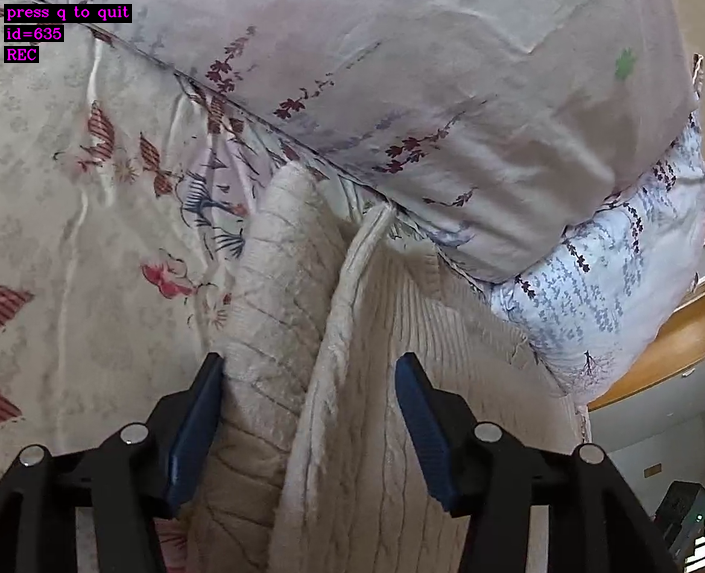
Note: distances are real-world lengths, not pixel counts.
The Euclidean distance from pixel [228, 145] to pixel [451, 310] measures 16.5 cm.
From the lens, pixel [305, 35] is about 12.4 cm away.
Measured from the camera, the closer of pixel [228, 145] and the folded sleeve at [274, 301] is the folded sleeve at [274, 301].
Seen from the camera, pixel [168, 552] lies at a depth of 7.7 cm.
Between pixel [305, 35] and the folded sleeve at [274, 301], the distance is 10.7 cm.
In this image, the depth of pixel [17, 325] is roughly 7.0 cm.
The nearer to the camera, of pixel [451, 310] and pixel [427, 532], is pixel [427, 532].
